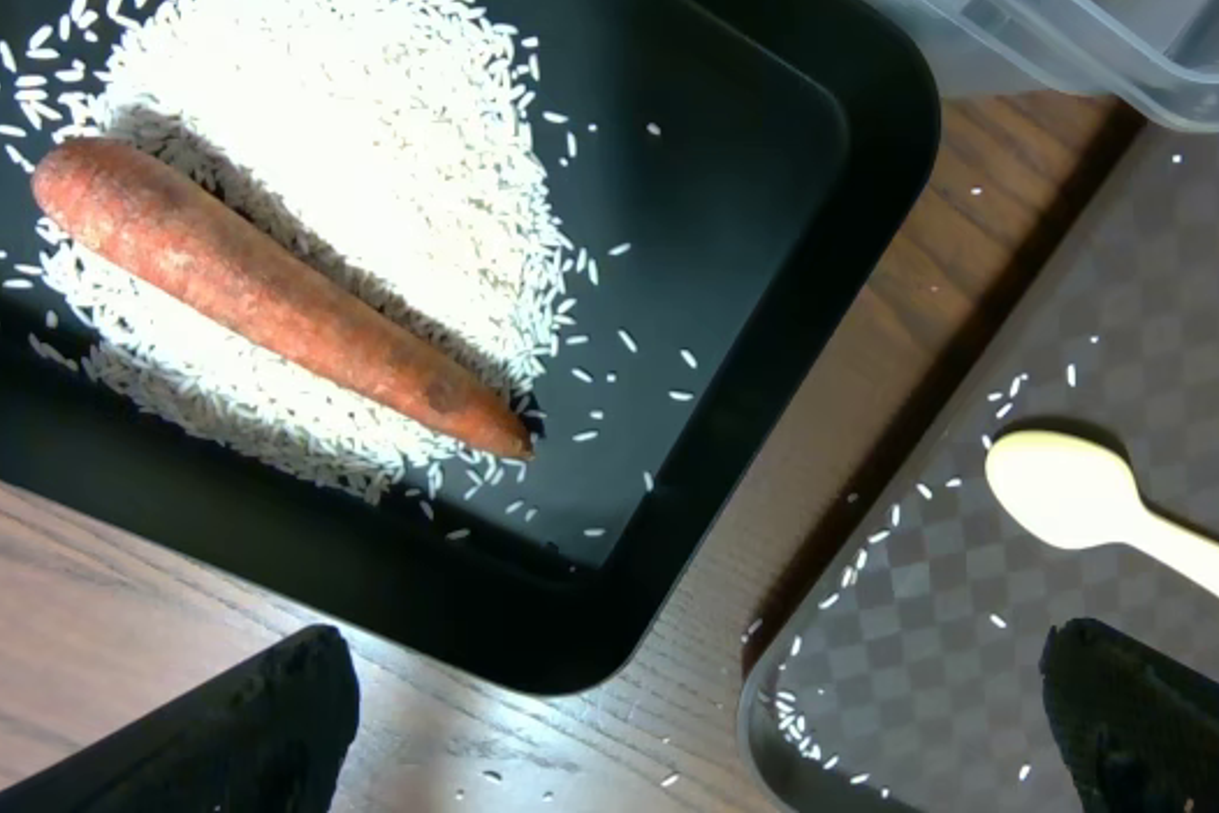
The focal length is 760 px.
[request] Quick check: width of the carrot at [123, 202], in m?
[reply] 0.022 m
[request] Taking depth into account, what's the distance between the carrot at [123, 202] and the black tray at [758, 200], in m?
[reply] 0.151 m
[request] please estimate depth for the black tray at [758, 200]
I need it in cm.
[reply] 20.6 cm
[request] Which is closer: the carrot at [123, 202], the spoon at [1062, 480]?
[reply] the carrot
